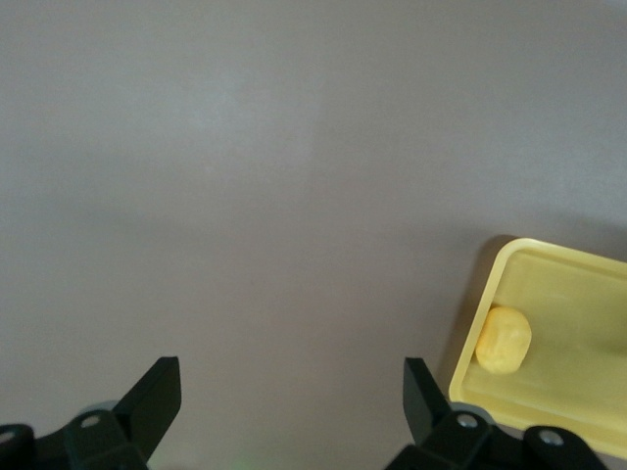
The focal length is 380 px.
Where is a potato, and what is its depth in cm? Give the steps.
Position in the image: (504, 342)
Edge pixels: (492, 373), (516, 309)
Apparent size = √((516 − 492)² + (373 − 309)²) = 68 px
Real size ≈ 9.0 cm
Distance = focal length × real size / apparent size = 380 × 9.0 / 68 = 50.3 cm
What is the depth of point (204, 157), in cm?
54.1
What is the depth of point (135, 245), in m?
0.577
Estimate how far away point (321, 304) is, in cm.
55.7
